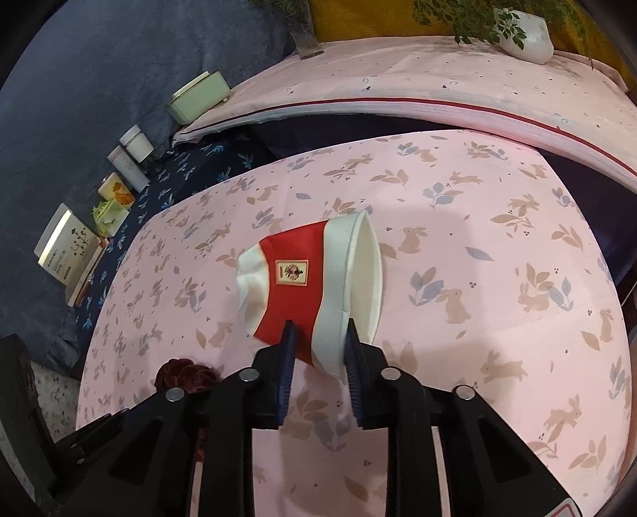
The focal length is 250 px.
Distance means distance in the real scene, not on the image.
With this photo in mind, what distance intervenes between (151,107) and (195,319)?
32.86 inches

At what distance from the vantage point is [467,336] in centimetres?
11.7

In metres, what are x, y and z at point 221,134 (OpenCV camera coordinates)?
(-0.272, -0.367, 0.571)

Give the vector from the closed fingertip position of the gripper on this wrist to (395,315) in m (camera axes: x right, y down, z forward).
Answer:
(0.044, -0.008, 0.011)

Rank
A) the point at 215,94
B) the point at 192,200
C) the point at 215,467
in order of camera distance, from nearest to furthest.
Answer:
the point at 215,467
the point at 192,200
the point at 215,94

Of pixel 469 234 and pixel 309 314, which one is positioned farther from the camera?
pixel 469 234

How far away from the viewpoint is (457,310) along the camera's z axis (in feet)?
0.417

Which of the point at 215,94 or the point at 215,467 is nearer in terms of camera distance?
the point at 215,467

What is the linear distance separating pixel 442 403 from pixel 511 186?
0.187m

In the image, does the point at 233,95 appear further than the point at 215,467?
Yes

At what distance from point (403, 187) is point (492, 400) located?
17.2 centimetres

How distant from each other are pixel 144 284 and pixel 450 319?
350 mm

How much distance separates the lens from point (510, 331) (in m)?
0.107

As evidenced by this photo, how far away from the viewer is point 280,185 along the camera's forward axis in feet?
0.838

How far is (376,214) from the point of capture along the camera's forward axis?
187mm

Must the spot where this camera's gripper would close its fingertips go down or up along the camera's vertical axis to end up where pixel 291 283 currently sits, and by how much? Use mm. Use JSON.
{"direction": "up", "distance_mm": 28}

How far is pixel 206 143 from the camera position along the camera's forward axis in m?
0.618

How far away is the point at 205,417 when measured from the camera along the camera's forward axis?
0.063m

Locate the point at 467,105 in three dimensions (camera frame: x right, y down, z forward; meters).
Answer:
(0.160, -0.176, 0.190)

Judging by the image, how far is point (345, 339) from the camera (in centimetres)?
10.6

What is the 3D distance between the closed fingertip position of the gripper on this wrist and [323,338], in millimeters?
18

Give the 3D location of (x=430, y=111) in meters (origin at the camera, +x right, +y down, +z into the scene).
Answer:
(0.126, -0.178, 0.220)

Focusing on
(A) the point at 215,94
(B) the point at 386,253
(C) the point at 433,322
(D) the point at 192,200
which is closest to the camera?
(C) the point at 433,322

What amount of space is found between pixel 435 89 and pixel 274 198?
0.744 ft

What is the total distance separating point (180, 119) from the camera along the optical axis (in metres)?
0.578

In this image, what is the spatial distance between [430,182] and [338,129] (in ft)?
0.733

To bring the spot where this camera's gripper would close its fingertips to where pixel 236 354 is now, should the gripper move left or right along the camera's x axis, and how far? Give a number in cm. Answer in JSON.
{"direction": "left", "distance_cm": 6.2}
